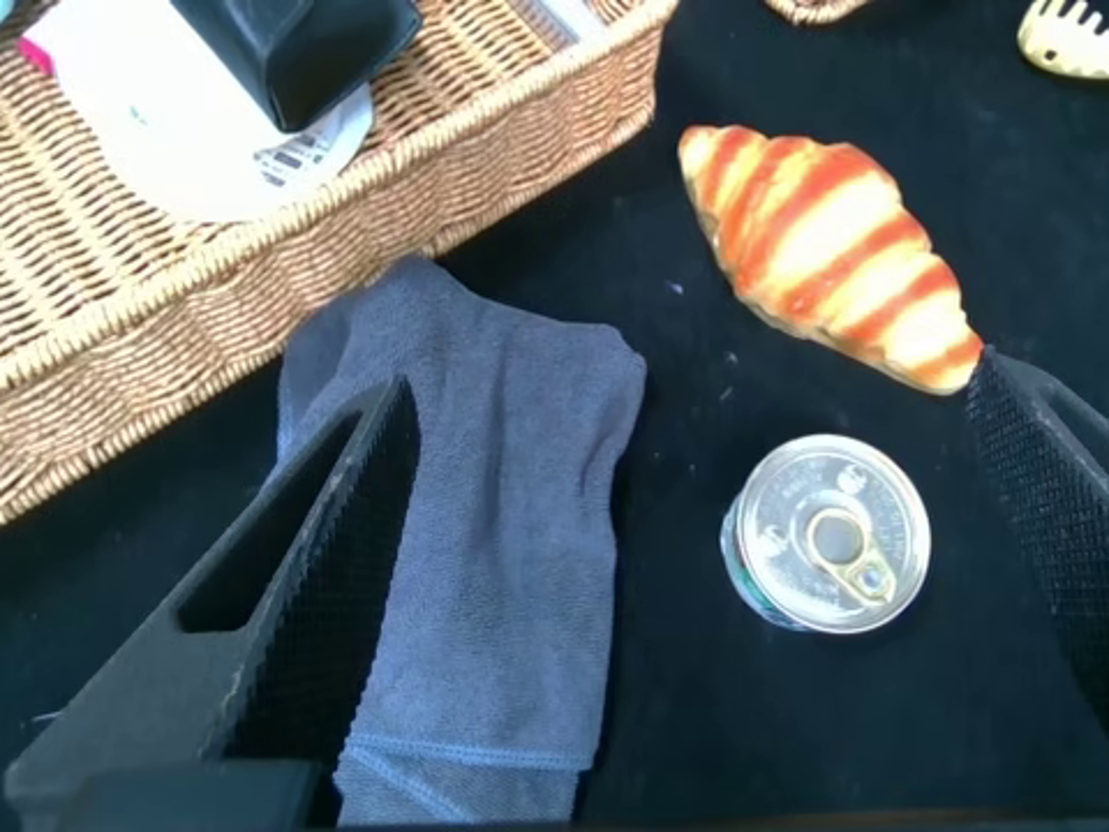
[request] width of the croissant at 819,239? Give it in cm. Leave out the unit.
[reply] 7.7
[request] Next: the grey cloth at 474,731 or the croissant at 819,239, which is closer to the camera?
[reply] grey cloth
